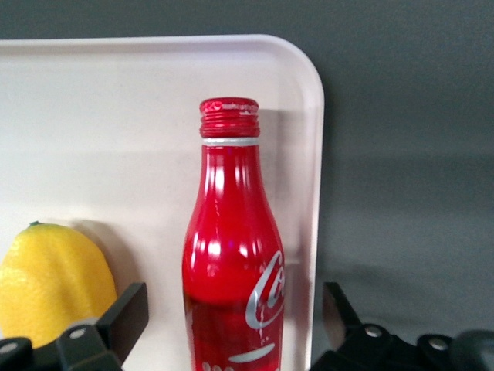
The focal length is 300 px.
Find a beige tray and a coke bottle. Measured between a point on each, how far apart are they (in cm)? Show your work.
Beige tray: at (116, 116), depth ≈ 17.7 cm
Coke bottle: at (232, 256), depth ≈ 12.7 cm
Gap in the image plane ≈ 10.2 cm
Depth gap = 17.7 - 12.7 = 5.0 cm
Total distance = sqrt(gap in the image plane^2 + depth gap^2) = sqrt(10.2^2 + 5.0^2) = 11.4 cm
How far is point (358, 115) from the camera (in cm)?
16.7
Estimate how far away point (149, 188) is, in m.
0.181
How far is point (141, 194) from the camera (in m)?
0.182
